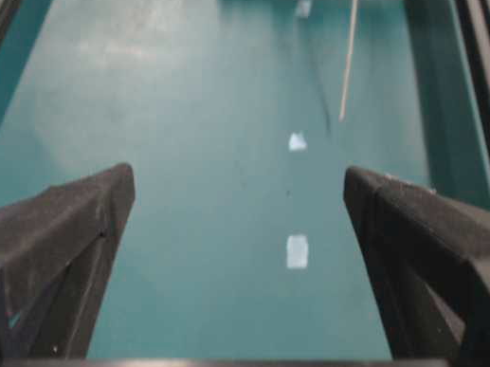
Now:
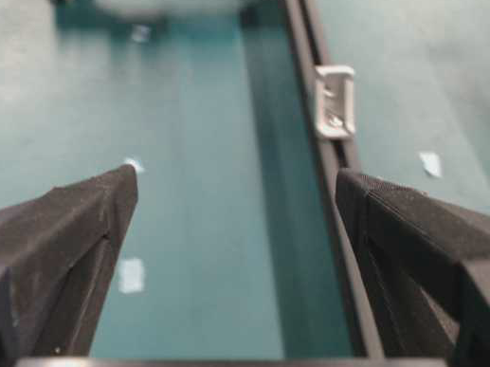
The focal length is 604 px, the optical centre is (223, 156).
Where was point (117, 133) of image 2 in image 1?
[279, 108]
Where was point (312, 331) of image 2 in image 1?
hidden
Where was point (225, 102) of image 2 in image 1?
[389, 87]
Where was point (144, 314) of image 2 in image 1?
[305, 294]
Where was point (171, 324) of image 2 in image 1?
[331, 308]
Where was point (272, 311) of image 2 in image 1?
hidden
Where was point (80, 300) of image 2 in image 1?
on the gripper
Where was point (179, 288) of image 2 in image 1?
[340, 273]
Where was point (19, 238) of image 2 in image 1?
on the gripper
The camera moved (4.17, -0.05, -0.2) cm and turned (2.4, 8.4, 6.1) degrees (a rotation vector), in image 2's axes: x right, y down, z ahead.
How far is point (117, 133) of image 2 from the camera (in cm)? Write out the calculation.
Same point in image 1: (279, 108)
Lens distortion: small
Corrected for the turn = (279, 108) rotated by (-2.4, -8.4, -6.1) degrees = (186, 133)
Parallax in x = 186 - 117 = 69 px
Pixels from centre = 186 - 223 = -37 px
Depth = (focal length × move right - pixels from centre × move ahead) / parallax = (604 × 4.17 - (-37) × (-0.2)) / 69 = (2518.68 - 7.4) / 69 = 2511.28 / 69 = 36.4 cm
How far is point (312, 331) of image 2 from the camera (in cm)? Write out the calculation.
Same point in image 1: hidden, so can't triangulate
Depth ≈ 28.6 cm
